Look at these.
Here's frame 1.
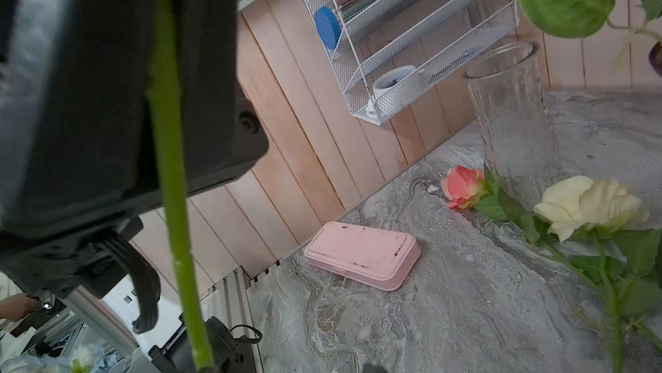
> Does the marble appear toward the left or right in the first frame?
right
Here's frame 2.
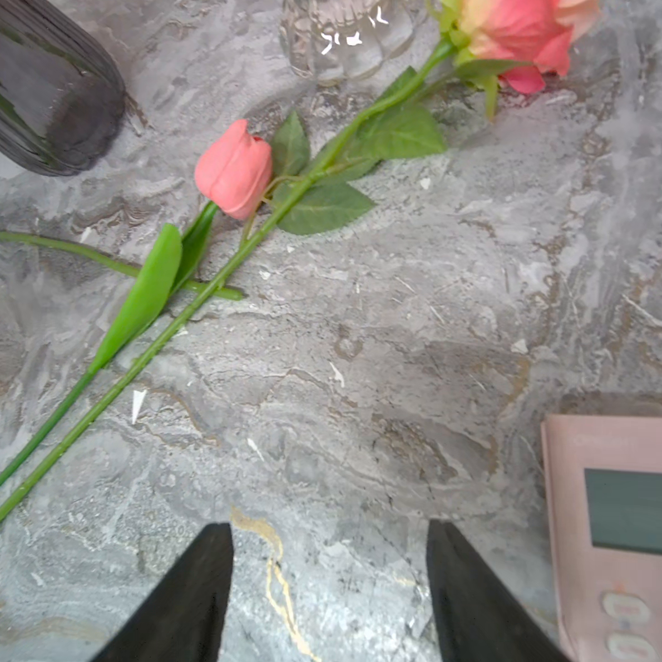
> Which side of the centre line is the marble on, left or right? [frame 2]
right
